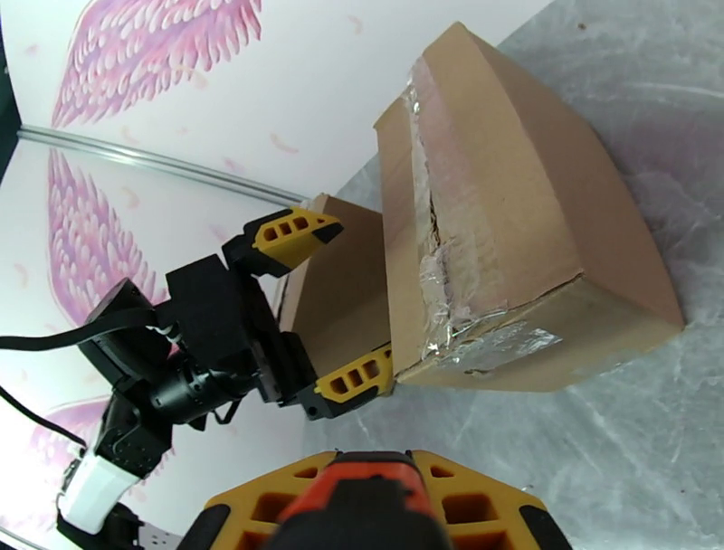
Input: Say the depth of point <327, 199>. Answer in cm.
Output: 43.5 cm.
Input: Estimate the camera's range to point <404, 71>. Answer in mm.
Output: 549 mm.
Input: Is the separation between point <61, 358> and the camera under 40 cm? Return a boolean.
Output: False
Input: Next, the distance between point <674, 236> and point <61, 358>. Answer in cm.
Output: 102.6 cm.
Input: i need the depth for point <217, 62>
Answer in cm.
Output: 54.2 cm.
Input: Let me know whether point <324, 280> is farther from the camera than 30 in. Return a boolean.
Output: False
